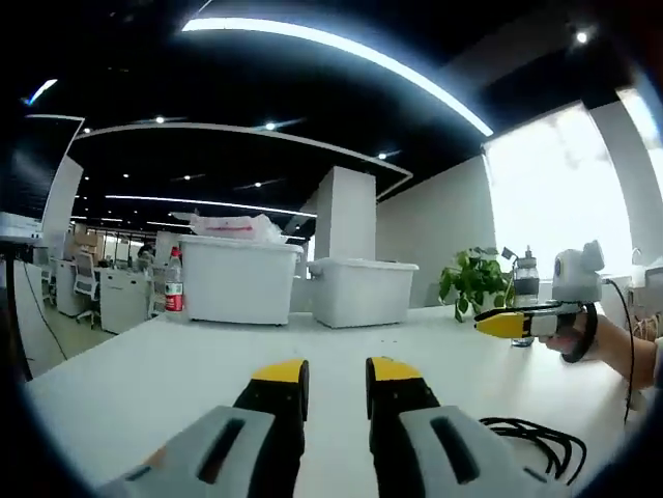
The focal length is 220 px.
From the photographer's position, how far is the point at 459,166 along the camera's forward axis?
2631 millimetres

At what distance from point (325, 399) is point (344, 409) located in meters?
0.03

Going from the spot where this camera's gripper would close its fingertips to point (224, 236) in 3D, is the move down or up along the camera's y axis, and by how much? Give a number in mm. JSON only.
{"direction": "up", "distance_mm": 105}

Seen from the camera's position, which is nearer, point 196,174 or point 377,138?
point 377,138

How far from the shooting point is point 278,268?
663 mm

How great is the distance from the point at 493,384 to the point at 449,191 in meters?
3.13

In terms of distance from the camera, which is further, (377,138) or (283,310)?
(377,138)

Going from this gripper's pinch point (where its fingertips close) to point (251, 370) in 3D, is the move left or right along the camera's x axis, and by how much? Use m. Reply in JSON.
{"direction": "left", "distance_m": 0.146}

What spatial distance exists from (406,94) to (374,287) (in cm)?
222.5

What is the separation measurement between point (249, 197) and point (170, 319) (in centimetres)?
447.7

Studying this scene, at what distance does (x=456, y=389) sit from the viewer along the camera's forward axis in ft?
0.80

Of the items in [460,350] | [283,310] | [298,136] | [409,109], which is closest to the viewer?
[460,350]

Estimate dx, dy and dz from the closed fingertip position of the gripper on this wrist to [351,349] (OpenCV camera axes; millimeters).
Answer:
(34, 180, 363)

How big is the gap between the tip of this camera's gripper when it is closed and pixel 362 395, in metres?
0.20

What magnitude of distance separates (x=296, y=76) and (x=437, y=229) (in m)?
2.74

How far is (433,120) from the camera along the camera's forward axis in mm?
2153

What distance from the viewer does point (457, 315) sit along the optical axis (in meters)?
0.78

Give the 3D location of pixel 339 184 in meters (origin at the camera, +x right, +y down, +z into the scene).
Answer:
(0.008, -0.987, 3.043)

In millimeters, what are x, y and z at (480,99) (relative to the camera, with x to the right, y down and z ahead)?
(1569, -1703, 1580)

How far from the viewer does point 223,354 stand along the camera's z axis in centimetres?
36.0

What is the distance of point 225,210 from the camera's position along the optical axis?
486.0cm

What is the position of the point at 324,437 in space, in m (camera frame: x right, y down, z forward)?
(-0.014, 0.187, 0.163)

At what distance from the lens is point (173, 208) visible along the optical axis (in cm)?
440.6

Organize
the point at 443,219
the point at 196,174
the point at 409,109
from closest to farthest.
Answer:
the point at 409,109
the point at 443,219
the point at 196,174

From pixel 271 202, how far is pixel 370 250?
2861 millimetres

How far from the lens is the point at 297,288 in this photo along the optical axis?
107.6 centimetres
